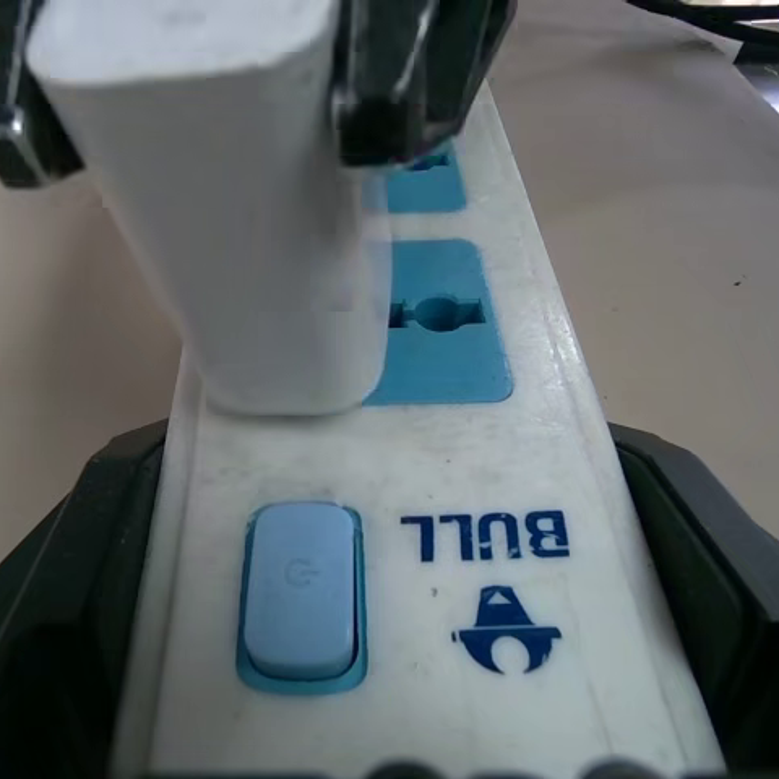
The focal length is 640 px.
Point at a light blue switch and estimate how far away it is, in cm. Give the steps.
Position in the image: (302, 588)
Opposite edges: (299, 503), (299, 679)
Apparent size = 679 - 503 = 176 px
Physical size: about 1.8 cm
Depth = focal length * physical size / apparent size = 640 * 1.8 / 176 = 6.5 cm
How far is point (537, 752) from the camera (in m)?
0.060
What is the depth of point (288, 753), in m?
0.062
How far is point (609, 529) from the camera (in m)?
0.072
